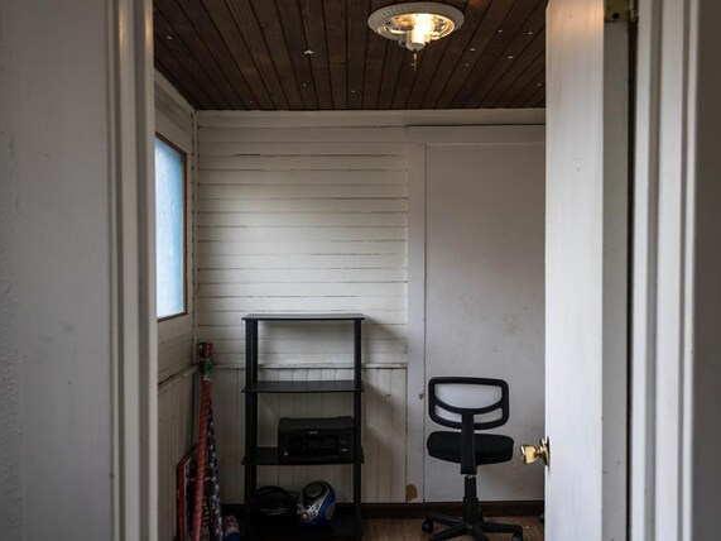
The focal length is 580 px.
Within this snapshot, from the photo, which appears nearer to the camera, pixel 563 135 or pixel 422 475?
pixel 563 135

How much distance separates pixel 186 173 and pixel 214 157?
0.89ft

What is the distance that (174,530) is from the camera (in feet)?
10.4

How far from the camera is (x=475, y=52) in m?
2.63

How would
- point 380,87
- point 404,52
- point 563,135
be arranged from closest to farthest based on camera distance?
1. point 563,135
2. point 404,52
3. point 380,87

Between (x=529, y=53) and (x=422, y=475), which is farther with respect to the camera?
(x=422, y=475)

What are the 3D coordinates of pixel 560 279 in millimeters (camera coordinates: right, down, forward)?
(457, 22, 1332)

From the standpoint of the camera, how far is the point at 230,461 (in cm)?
372

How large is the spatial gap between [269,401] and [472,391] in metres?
1.28

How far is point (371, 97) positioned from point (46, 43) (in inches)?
109

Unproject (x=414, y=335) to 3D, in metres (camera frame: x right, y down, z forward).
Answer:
(0.35, 0.42, 3.73)

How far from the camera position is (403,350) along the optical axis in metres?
3.73

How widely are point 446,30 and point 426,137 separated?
4.79ft

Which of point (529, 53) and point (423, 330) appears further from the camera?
point (423, 330)

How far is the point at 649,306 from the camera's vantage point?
0.92 m

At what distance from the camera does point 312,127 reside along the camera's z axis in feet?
12.3

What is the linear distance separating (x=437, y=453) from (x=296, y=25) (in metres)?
2.35

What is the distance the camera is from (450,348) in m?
3.74

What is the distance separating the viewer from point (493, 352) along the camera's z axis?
12.3 ft

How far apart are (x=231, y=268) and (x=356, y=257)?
805 millimetres

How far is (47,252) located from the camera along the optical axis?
2.55 feet

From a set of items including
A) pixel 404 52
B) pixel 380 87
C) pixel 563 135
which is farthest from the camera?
pixel 380 87

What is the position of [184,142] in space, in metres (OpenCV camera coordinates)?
(-1.05, -0.77, 3.48)
